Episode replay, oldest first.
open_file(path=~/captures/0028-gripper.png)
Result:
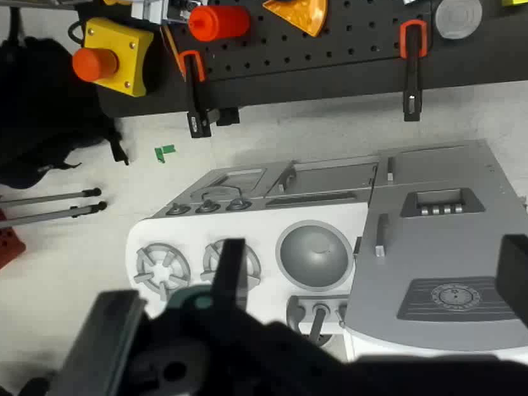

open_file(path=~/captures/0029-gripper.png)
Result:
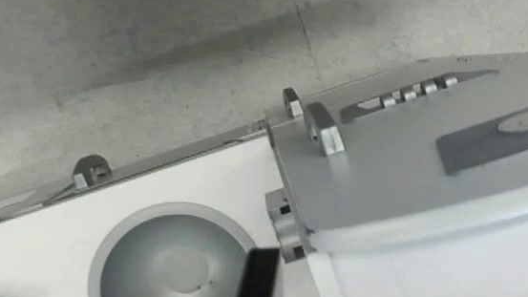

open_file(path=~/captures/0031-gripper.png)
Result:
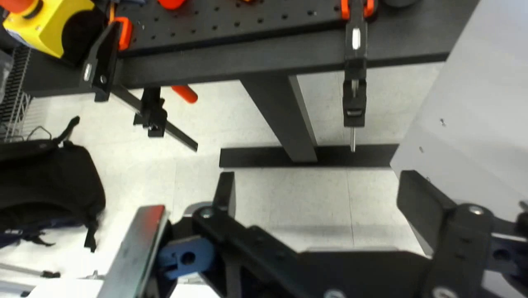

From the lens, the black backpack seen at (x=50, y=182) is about 106.0 cm away.
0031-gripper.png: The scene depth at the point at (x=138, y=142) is 123.2 cm.
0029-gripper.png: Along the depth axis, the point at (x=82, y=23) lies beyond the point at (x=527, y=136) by 81.1 cm.
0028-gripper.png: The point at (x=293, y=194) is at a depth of 104.6 cm.
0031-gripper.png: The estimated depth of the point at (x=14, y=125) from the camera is 137.7 cm.
